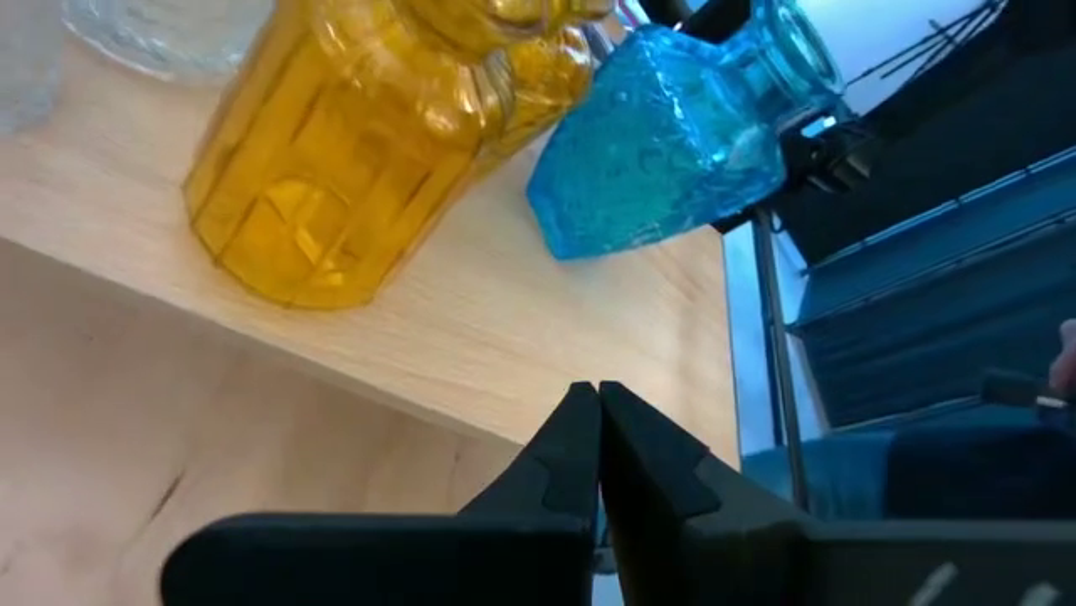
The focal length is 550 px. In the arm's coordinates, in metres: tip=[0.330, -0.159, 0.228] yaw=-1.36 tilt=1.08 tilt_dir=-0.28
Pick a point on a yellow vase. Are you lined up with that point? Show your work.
Yellow vase: at (363, 111)
Where the gripper would land if lowered straight down: (390, 484)
Gap right in the image ~ -0.052 m
Gap up in the image ~ 0.061 m
Image right, in the arm's axes = (cos(yaw), sin(yaw)) = (cos(-1.36), sin(-1.36)) = (0.209, -0.978)
Image up, in the arm's axes = (-sin(yaw), cos(yaw)) = (0.978, 0.209)
Move = gap right * image right + gap up * image up = -0.052 * (0.209, -0.978) + 0.061 * (0.978, 0.209) = (0.049, 0.064) m
Target = tip + move = (0.330, -0.159) + (0.049, 0.064) = (0.379, -0.095) m
Length of the move = sqrt(0.049**2 + 0.064**2) = 0.081 m
Lined up (within 0.02 m)? 0.081 >= 0.02, so no
